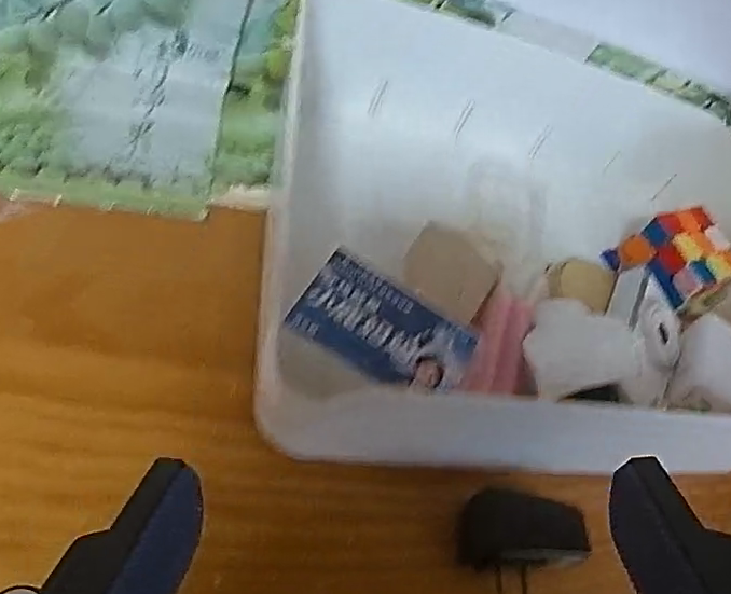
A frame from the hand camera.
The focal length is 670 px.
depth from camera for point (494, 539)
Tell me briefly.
Roughly 10.5 inches.
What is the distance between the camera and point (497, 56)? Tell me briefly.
Roughly 15.0 inches from the viewpoint.
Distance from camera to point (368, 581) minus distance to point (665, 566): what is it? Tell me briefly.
Around 7.0 inches deeper.
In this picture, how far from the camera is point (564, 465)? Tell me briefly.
12.1 inches.
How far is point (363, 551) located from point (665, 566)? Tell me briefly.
Close to 7.9 inches.
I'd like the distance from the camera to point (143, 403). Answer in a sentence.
It's about 10.8 inches away.
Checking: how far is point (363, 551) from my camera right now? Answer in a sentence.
I'd say 10.6 inches.
